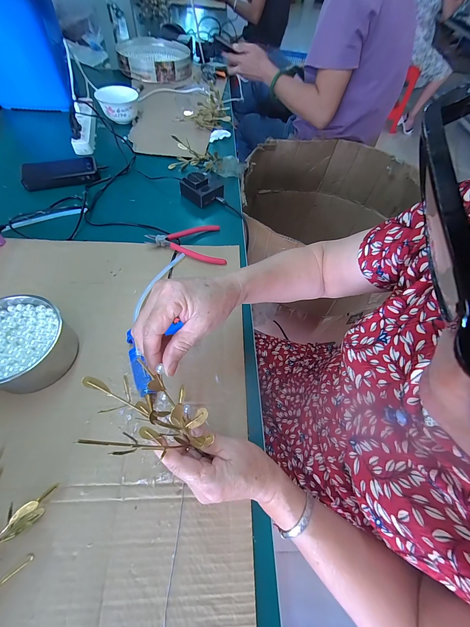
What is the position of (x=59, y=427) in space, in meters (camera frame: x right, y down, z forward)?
(-0.229, 0.149, 0.321)

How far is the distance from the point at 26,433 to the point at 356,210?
117.4 centimetres

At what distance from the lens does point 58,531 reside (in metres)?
0.262

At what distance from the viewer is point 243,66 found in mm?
868

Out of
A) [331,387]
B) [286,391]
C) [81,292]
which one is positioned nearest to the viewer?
[331,387]

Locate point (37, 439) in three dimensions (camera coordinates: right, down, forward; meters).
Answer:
(-0.251, 0.160, 0.313)

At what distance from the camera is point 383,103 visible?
30.30 inches

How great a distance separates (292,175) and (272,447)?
91.9 cm

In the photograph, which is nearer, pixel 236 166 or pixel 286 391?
pixel 286 391

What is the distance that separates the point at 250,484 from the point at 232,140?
0.873 meters

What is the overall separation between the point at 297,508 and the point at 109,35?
1640mm

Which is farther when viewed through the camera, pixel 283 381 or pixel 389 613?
pixel 283 381

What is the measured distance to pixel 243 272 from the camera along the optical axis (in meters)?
0.286

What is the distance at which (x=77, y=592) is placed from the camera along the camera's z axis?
0.239 m

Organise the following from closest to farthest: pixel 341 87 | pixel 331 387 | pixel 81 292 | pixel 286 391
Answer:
pixel 331 387 → pixel 81 292 → pixel 286 391 → pixel 341 87

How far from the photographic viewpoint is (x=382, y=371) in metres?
0.243

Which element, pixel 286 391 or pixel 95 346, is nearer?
pixel 95 346

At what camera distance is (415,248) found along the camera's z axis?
0.747ft

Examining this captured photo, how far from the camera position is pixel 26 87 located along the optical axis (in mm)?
750

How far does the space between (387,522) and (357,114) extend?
102.5 centimetres

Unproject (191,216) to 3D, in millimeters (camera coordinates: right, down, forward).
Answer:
(-102, -228, 578)

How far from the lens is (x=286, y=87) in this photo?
82.1cm

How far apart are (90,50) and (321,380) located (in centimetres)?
180.3
